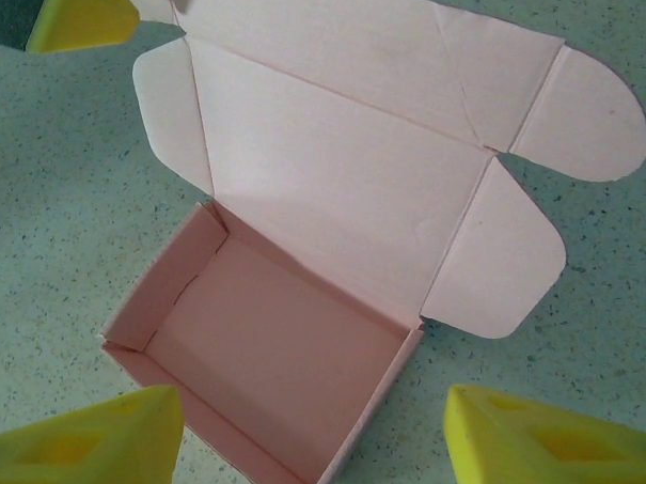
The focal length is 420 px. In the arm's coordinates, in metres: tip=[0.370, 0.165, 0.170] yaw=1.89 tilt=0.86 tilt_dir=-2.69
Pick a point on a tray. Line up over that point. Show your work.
Tray: at (272, 353)
Where the gripper would land: (356, 416)
Error right in the picture ≈ -0.050 m
Error up in the picture ≈ 0.038 m
Picture right, in the arm's axes = (cos(yaw), sin(yaw)) = (cos(1.89), sin(1.89)) = (-0.314, 0.949)
Picture up, in the arm's axes = (-sin(yaw), cos(yaw)) = (-0.949, -0.314)
Move = error right × picture right + error up × picture up = -0.050 × (-0.314, 0.949) + 0.038 × (-0.949, -0.314) = (-0.020, -0.059) m
Target = tip + move = (0.370, 0.165) + (-0.020, -0.059) = (0.350, 0.106) m
Length of the move = √((-0.020)² + (-0.059)²) = 0.062 m
Lined up to begin with (within 0.02 m)? 0.062 ≥ 0.02, so no
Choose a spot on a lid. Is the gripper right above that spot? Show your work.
Lid: at (326, 150)
Where the gripper would land: (356, 416)
Error right in the picture ≈ -0.001 m
Error up in the picture ≈ 0.103 m
Picture right, in the arm's axes = (cos(yaw), sin(yaw)) = (cos(1.89), sin(1.89)) = (-0.314, 0.949)
Picture up, in the arm's axes = (-sin(yaw), cos(yaw)) = (-0.949, -0.314)
Move = error right × picture right + error up × picture up = -0.001 × (-0.314, 0.949) + 0.103 × (-0.949, -0.314) = (-0.097, -0.033) m
Target = tip + move = (0.370, 0.165) + (-0.097, -0.033) = (0.273, 0.132) m
Length of the move = √((-0.097)² + (-0.033)²) = 0.102 m
Lined up (within 0.02 m)? 0.102 ≥ 0.02, so no
